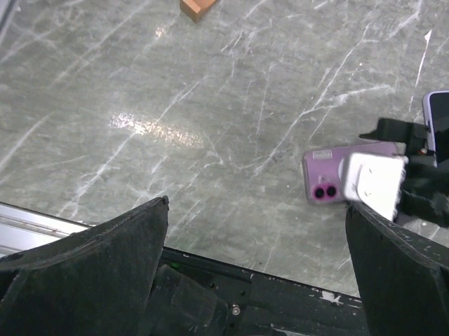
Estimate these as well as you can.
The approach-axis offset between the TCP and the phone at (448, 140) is 25.6cm.
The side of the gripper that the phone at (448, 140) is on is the right.
